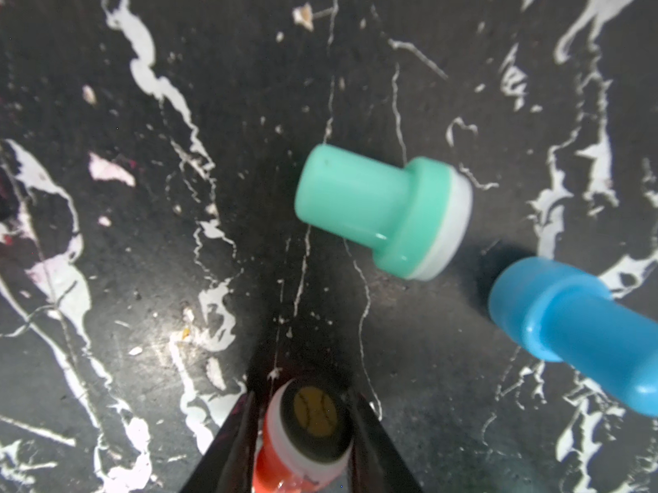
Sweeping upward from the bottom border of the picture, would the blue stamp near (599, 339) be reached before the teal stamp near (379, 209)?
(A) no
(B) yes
B
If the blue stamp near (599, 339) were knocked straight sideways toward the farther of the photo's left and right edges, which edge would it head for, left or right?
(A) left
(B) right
A
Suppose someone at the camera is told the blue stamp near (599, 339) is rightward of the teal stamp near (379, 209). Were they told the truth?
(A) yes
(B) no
A
